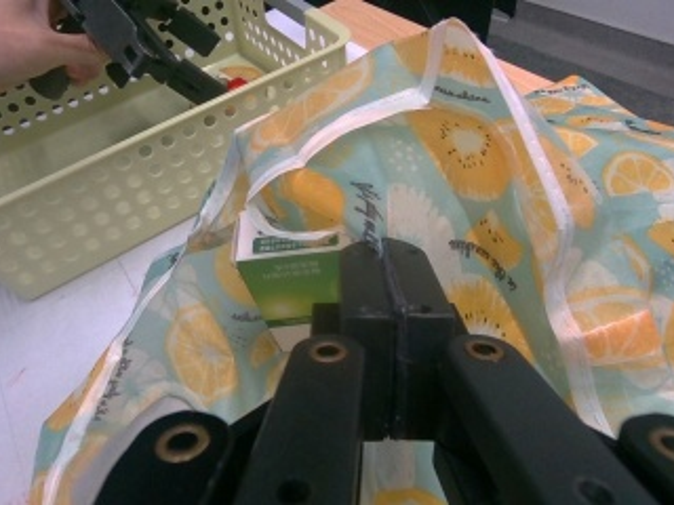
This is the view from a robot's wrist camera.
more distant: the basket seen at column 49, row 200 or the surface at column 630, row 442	The basket seen at column 49, row 200.
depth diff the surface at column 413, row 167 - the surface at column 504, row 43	-145.1 centimeters.
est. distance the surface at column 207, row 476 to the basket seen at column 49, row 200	27.2 centimeters.
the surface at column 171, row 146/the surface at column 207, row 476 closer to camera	The surface at column 207, row 476.
